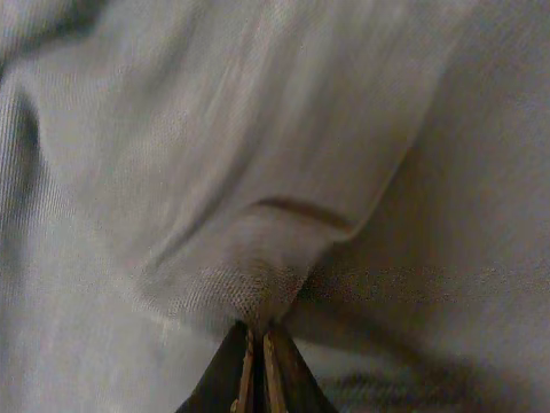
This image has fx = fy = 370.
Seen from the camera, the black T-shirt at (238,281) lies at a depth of one hundred four millimetres.
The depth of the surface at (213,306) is one hundred seven millimetres.
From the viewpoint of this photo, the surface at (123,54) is one hundred eleven millimetres away.
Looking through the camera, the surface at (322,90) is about one hundred millimetres away.
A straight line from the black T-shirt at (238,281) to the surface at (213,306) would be eleven millimetres long.
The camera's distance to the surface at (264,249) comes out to one hundred five millimetres.
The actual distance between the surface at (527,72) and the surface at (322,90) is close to forty-nine millimetres.
